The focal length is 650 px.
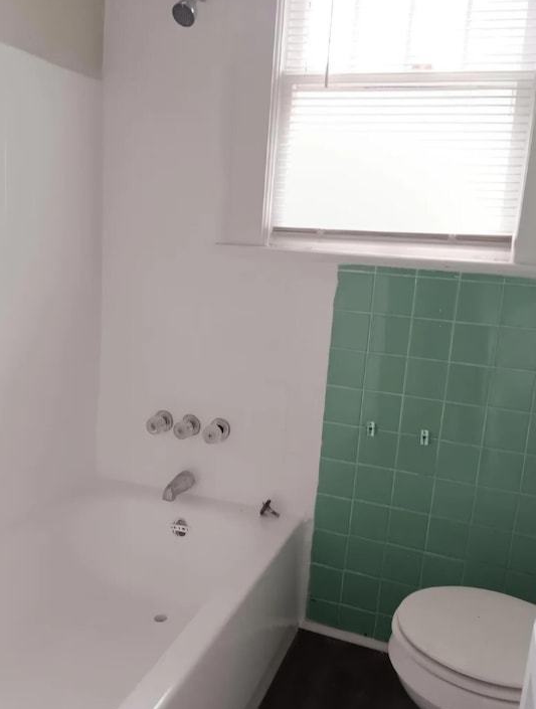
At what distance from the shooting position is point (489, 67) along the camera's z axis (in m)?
1.83

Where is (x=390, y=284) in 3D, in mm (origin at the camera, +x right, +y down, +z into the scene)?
(372, -213, 1975)

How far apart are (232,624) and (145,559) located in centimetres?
69

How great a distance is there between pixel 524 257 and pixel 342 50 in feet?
2.69

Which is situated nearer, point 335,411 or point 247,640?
point 247,640

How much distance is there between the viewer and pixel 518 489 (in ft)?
6.37

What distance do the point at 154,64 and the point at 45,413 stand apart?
46.6 inches

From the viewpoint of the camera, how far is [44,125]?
6.39ft

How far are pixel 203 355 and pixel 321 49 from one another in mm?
1026

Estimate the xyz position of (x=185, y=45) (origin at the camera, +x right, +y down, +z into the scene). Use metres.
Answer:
(-0.26, -0.98, 2.08)

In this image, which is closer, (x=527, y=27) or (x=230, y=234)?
(x=527, y=27)

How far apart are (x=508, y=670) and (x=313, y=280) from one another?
1192mm

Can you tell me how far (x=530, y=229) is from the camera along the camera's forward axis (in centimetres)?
179

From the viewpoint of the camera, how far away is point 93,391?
2340 mm

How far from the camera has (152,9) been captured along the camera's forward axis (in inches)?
82.7

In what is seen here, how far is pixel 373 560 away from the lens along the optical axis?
2125 millimetres

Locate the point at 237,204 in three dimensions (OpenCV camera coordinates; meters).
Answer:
(-0.10, -0.47, 2.07)

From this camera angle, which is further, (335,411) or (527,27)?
(335,411)

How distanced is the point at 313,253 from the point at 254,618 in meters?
1.08

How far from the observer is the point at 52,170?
2008 millimetres

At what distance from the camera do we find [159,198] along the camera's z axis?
2.20 meters
